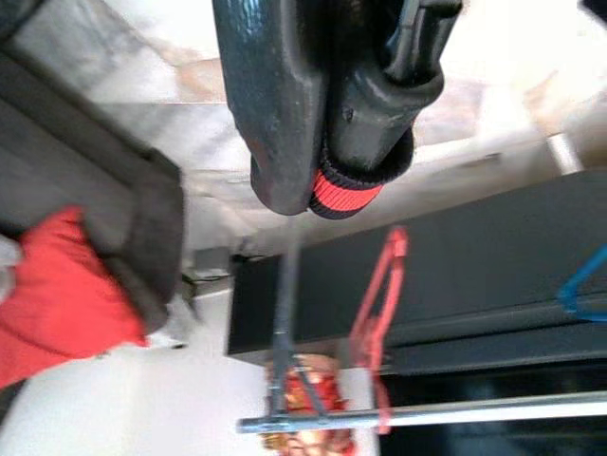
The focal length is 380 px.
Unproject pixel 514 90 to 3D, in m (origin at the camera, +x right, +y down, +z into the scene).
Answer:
(0.566, -0.388, 1.004)

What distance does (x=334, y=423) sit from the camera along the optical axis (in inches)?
20.46

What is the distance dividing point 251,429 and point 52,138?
774 mm

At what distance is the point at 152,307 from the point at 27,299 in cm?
27.0

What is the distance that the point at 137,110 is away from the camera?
1.046 metres

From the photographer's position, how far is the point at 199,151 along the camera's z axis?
3.912 feet

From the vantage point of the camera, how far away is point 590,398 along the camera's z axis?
0.390m

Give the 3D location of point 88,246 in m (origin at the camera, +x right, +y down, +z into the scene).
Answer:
(-0.503, 0.025, 0.881)

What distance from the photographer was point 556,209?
3.039ft

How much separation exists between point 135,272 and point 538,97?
117.4cm

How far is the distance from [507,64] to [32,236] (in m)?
1.193

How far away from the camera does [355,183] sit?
7.2 cm

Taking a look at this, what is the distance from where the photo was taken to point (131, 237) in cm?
98.4

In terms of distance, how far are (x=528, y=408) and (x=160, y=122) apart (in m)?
1.074

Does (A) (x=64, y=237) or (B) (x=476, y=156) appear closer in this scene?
(A) (x=64, y=237)

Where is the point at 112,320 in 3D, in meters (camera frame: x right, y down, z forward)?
(-0.449, 0.199, 0.885)

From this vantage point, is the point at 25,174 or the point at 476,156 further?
the point at 476,156

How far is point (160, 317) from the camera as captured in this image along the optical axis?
1.010 m

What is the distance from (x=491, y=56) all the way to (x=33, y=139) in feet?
3.573

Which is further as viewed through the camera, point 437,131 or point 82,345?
point 437,131

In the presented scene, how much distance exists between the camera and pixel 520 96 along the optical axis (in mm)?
1019
